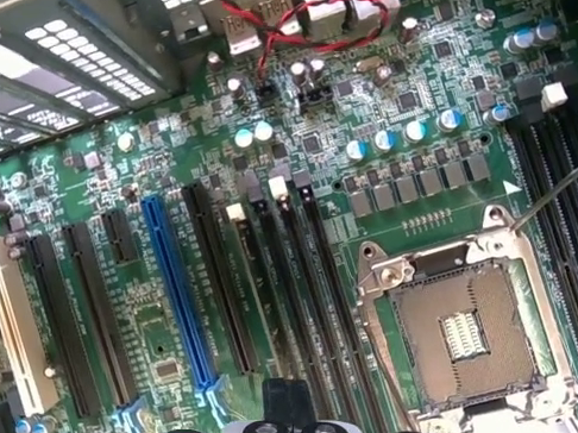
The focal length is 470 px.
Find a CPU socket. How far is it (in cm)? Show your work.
Position in the image: (460, 328)
Endpoints: (379, 371), (555, 314)
Apparent span = √((555 − 379)² + (371 − 314)²) = 185 px
Actual span ≈ 7.9 cm
Depth = focal length × actual span ÷ apparent span = 470 × 7.9 ÷ 185 = 20.1 cm
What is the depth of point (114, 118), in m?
0.226
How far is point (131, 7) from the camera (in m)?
0.169
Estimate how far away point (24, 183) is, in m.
0.231
